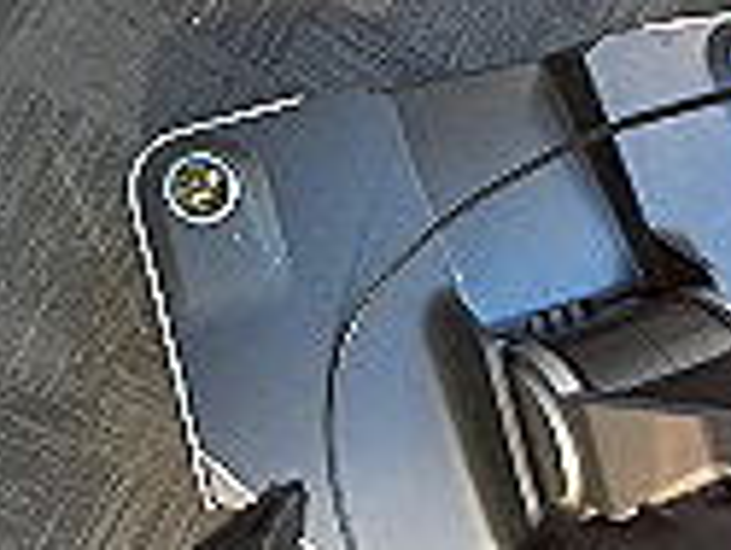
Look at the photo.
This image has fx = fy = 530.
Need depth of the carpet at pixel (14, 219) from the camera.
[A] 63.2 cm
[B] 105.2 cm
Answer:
A
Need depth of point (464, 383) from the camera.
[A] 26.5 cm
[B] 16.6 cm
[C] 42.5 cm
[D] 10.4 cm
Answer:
C
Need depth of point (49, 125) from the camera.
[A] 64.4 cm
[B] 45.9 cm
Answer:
A
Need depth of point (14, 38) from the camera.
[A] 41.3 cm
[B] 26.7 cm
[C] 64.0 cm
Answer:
C
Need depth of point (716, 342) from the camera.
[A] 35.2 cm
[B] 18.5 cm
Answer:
A
